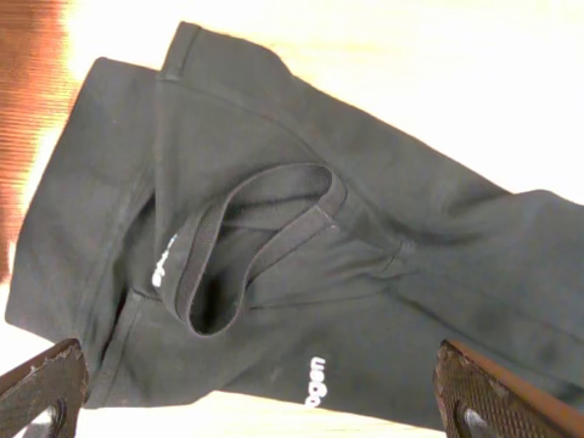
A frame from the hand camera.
[INFO] distance from the neckline located at (252, 237) to the point at (113, 250) (m): 0.087
[INFO] farther item, the point at (577, 173) vs the neckline located at (252, 237): point at (577, 173)
[INFO] camera-to-point at (198, 78) distance (m): 0.246
[INFO] 3D distance between the point at (198, 78) and the point at (235, 31) (m): 0.050
[INFO] measured depth of the point at (464, 332) (m): 0.299
[INFO] farther of the point at (113, 250) and the point at (307, 34): point at (307, 34)
[INFO] the point at (235, 31) observed depth (m): 0.268
